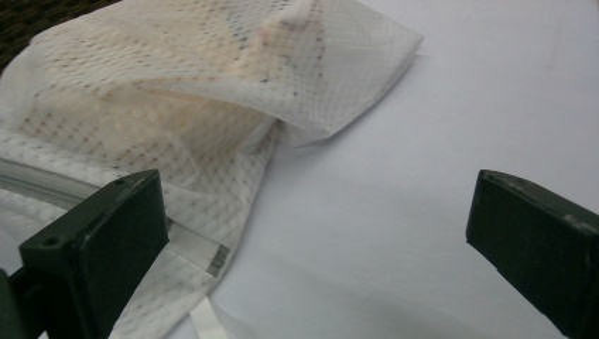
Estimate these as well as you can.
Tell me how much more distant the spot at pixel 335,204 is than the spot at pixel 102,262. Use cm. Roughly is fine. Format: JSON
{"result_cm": 11}
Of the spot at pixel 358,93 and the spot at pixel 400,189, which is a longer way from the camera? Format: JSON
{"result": "spot at pixel 358,93"}
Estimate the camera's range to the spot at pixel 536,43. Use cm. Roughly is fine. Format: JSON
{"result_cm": 25}
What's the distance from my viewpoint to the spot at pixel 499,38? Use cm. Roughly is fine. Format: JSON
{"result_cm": 27}
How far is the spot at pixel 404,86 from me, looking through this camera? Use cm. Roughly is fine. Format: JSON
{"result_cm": 24}
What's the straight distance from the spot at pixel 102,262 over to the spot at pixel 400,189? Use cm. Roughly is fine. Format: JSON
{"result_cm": 15}
